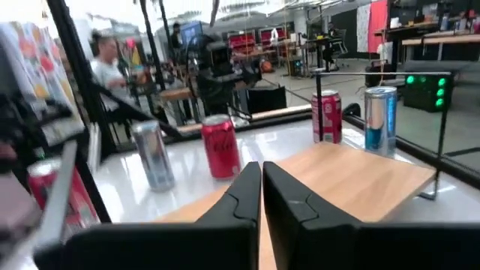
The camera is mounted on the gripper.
**Can the hand, opened 1.3 in, get around the red Coca-Cola can at (217,130)? (Y/N)**
N.

**From end to end, how long is the red Coca-Cola can at (217,130)?**
5.0 in.

